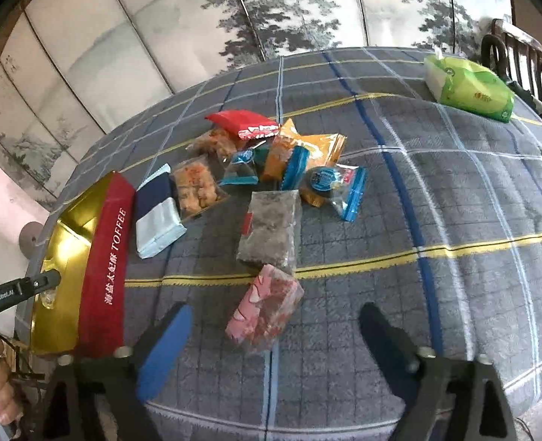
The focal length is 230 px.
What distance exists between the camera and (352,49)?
0.426 metres

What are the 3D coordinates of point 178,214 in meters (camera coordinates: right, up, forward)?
(-0.094, 0.008, 0.222)

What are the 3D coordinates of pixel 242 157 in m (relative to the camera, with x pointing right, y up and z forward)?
(-0.028, 0.061, 0.217)

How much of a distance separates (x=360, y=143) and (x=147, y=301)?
0.828 feet

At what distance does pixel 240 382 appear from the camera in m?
0.120

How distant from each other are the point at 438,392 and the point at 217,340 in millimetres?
138

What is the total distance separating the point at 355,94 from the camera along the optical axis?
0.267 meters

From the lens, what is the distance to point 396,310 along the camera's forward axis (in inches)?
4.71

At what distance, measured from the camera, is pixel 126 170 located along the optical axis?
0.354 metres

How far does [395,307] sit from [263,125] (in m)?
0.235

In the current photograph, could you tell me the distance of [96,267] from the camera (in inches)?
6.90

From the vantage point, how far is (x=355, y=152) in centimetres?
20.6

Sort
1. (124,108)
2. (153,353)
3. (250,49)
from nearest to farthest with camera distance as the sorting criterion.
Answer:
(153,353) → (250,49) → (124,108)

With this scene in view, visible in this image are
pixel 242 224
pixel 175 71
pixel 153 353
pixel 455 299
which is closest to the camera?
pixel 153 353

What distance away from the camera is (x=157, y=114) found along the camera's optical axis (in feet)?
1.601

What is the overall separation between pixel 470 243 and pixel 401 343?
122 mm

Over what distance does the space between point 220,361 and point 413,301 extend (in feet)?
0.437

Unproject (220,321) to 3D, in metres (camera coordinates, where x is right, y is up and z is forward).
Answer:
(-0.036, -0.070, 0.149)

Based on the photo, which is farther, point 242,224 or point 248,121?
point 248,121

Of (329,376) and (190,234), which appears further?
(190,234)

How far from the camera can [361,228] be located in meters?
0.160

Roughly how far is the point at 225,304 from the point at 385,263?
11.6cm

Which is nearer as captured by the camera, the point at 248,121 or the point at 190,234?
the point at 190,234
